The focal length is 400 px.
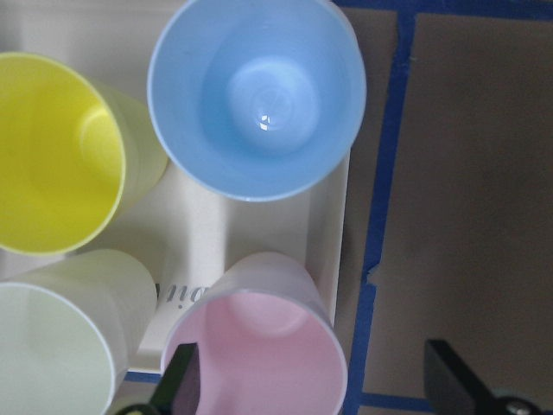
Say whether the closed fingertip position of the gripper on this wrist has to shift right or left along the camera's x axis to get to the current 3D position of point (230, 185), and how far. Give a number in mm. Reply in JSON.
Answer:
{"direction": "left", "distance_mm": 31}

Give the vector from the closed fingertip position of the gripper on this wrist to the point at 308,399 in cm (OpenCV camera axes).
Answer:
(0.1, 2.9, 2.2)

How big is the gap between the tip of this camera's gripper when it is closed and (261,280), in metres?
0.04

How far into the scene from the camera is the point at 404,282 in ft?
0.79

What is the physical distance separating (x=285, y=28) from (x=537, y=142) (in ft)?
0.50

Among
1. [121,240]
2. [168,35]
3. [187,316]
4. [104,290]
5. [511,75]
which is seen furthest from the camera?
[121,240]

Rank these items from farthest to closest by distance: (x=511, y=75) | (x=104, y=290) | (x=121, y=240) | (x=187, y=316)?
(x=121, y=240), (x=511, y=75), (x=104, y=290), (x=187, y=316)

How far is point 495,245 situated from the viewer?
23.3 centimetres

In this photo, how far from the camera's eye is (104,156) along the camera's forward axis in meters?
0.23

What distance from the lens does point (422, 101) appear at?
0.717 ft

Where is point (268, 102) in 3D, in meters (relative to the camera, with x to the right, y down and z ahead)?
(-0.006, -0.058, 0.216)

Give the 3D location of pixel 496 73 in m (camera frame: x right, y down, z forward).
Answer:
(0.116, -0.072, 0.214)

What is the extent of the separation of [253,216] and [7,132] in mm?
125

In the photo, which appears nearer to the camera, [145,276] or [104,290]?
[104,290]

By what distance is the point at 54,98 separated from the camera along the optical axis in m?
0.19

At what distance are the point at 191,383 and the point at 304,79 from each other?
6.13 inches

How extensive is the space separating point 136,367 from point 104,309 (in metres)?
0.09

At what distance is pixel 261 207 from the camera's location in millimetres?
232

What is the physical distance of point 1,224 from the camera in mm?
161

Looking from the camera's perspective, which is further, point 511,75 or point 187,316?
point 511,75

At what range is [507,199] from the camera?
22.7 centimetres

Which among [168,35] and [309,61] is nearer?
[168,35]

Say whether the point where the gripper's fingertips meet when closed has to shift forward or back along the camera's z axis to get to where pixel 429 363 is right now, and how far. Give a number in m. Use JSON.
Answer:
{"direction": "back", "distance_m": 0.019}

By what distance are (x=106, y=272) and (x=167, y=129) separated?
97 mm

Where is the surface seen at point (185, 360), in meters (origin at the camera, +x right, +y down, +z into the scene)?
(-0.031, 0.050, 0.132)

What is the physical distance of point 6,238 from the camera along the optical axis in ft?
0.52

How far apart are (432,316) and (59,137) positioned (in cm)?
23.4
